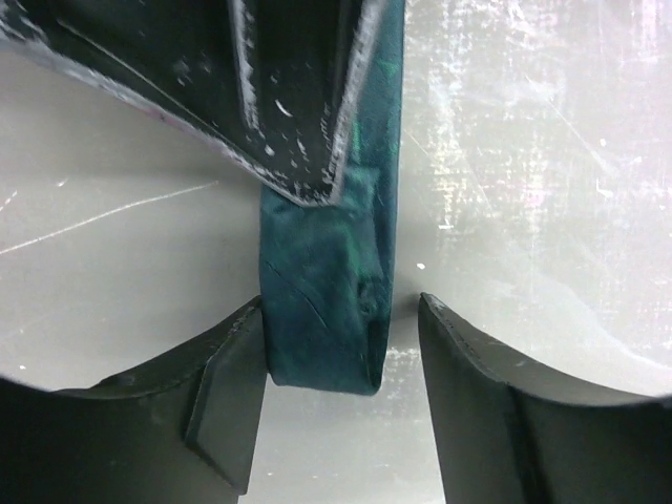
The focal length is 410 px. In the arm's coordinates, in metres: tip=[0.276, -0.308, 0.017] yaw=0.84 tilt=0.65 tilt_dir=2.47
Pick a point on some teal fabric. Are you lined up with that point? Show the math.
Teal fabric: at (328, 256)
Going straight down, the gripper lands at: (344, 305)
Offset right in the picture ≈ -0.003 m
Offset up in the picture ≈ 0.023 m
Picture right, in the arm's axes = (cos(yaw), sin(yaw)) = (cos(0.84), sin(0.84)) = (0.667, 0.745)
Picture up, in the arm's axes = (-sin(yaw), cos(yaw)) = (-0.745, 0.667)
Move = offset right × picture right + offset up × picture up = -0.003 × (0.667, 0.745) + 0.023 × (-0.745, 0.667) = (-0.019, 0.013) m
Target = tip + move = (0.276, -0.308) + (-0.019, 0.013) = (0.257, -0.295) m
Length of the move = √((-0.019)² + 0.013²) = 0.023 m
Lined up (within 0.02 m)? 0.023 ≥ 0.02, so no
